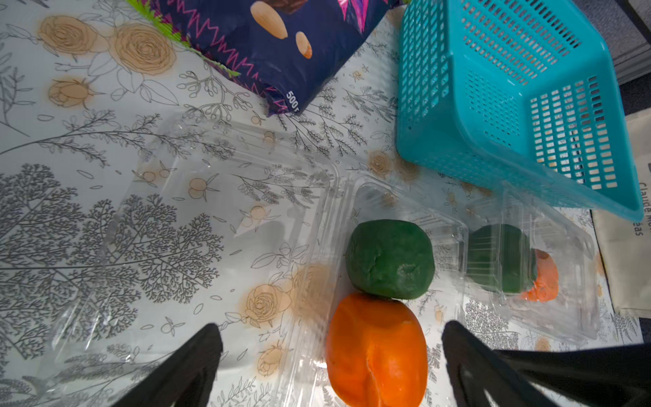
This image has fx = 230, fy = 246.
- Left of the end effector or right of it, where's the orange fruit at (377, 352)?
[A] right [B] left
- A
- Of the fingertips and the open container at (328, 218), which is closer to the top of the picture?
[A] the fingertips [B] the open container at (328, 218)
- B
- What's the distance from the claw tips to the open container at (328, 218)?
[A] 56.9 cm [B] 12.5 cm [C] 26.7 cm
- B
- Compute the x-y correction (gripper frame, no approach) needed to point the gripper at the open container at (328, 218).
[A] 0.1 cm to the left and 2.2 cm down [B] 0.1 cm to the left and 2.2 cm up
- A
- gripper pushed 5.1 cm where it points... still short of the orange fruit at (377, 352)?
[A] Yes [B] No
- B
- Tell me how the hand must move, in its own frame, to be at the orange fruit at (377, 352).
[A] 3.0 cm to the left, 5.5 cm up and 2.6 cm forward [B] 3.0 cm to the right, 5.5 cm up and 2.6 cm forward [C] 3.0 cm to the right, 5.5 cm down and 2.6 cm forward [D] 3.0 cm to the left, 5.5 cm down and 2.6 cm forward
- C
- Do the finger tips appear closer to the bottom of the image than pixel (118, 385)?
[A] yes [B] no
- B
